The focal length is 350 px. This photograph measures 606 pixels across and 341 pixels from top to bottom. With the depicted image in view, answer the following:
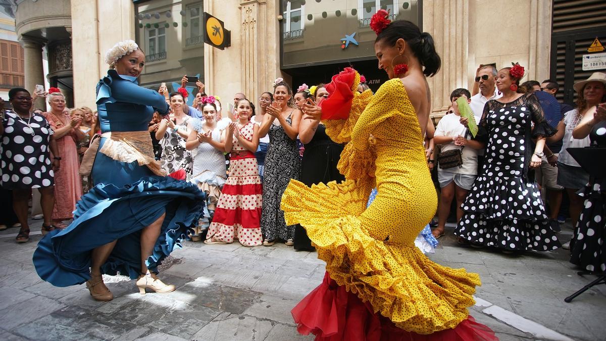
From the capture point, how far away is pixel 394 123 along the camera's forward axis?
6.08 ft

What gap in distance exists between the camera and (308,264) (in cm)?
393

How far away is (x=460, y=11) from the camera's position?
659 centimetres

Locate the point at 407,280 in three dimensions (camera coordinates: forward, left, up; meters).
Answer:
(1.74, -0.53, -0.56)

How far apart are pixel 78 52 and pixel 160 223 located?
1151 centimetres

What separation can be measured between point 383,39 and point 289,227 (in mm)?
3309

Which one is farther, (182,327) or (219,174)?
(219,174)

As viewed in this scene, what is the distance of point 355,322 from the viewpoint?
182cm

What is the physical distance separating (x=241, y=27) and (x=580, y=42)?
281 inches

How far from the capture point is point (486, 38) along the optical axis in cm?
658

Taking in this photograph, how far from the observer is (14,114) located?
5.23m

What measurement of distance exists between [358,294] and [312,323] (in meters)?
0.30

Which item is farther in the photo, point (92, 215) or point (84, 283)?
point (84, 283)

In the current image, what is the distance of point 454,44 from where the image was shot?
664cm

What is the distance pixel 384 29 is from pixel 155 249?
8.61 ft

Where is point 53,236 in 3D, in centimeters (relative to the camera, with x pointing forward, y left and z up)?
(271, 196, -52)

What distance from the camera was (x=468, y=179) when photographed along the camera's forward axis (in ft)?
16.2

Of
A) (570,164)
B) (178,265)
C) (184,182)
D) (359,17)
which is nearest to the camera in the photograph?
(184,182)

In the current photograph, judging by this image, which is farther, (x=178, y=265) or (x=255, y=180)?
(x=255, y=180)

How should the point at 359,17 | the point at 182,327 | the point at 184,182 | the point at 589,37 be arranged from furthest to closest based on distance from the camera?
the point at 359,17 → the point at 589,37 → the point at 184,182 → the point at 182,327

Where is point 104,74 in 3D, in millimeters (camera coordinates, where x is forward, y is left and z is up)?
(11609, 6677, 3241)

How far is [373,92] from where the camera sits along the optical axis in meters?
8.52

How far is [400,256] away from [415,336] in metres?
0.41
